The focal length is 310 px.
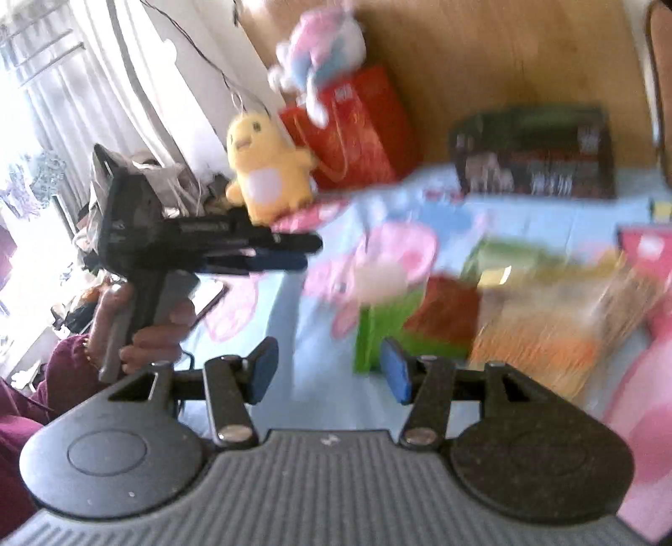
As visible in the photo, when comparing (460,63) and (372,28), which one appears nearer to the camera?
(460,63)

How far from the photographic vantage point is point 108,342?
0.725 feet

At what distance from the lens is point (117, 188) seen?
217 mm

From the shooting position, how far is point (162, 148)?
1.02 metres

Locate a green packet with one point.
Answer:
(387, 332)

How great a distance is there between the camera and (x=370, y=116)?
0.45 meters

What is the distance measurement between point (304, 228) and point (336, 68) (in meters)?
0.27

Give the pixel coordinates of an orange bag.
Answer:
(546,332)

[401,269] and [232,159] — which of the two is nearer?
[401,269]

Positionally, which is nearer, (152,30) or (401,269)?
(401,269)

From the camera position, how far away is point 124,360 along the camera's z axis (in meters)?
0.21

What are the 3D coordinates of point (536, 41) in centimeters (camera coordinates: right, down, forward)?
(27.4, -30.5, 25.9)

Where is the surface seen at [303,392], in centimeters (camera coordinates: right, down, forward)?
(-2.1, 9.5, 23.5)

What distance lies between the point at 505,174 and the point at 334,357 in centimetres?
27.3

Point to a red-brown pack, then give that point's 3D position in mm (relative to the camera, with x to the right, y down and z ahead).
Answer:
(445, 315), at (81, 30, 206)

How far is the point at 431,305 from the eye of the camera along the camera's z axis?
212 millimetres

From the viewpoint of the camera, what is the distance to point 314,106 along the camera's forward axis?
1.438 feet

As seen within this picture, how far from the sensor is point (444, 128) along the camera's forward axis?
0.47 m

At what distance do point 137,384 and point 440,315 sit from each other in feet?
0.62

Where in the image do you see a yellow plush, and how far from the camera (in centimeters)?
[269,168], 55.1 centimeters

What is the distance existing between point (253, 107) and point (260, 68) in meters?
0.14

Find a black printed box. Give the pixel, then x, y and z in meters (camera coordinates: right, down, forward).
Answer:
(534, 156), at (0.217, -0.123, 0.264)
